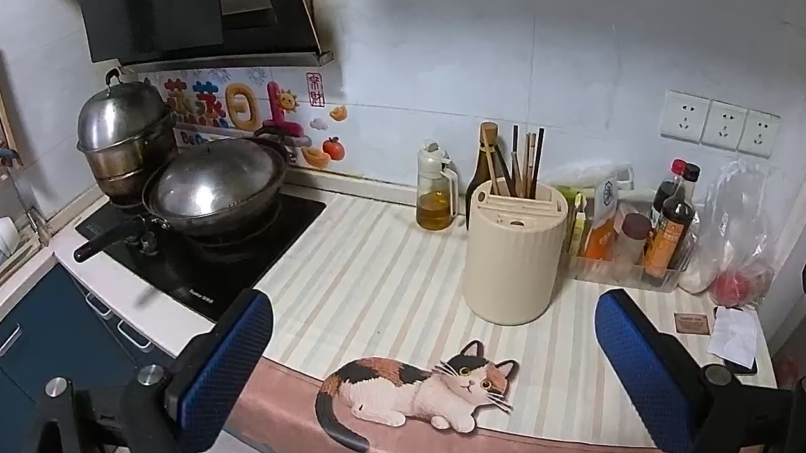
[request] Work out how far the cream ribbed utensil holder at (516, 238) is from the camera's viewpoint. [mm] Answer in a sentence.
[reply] Measured from the camera, the cream ribbed utensil holder at (516, 238) is 522 mm away.
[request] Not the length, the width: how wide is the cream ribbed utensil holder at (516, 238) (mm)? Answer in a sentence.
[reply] The breadth of the cream ribbed utensil holder at (516, 238) is about 142 mm.
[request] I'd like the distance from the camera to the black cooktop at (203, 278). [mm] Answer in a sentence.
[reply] The camera's distance to the black cooktop at (203, 278) comes out to 683 mm.
